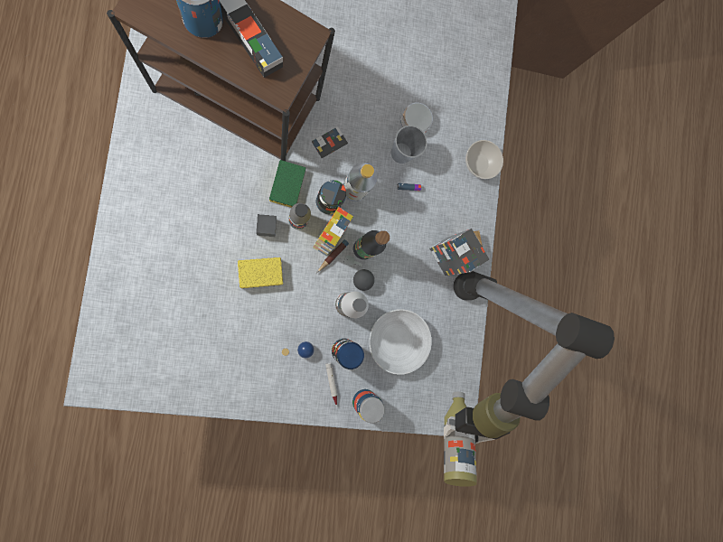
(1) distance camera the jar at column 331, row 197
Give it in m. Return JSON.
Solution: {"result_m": 1.13}
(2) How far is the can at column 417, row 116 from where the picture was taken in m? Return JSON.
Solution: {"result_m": 1.27}
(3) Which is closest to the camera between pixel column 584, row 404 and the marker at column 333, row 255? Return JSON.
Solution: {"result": "marker at column 333, row 255"}
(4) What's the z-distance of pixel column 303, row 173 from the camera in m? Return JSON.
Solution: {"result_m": 1.21}
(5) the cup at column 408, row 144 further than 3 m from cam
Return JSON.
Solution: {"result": false}
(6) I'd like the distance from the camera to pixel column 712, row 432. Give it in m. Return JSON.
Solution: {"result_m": 2.26}
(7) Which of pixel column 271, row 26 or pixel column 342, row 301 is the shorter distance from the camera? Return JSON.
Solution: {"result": "pixel column 271, row 26"}
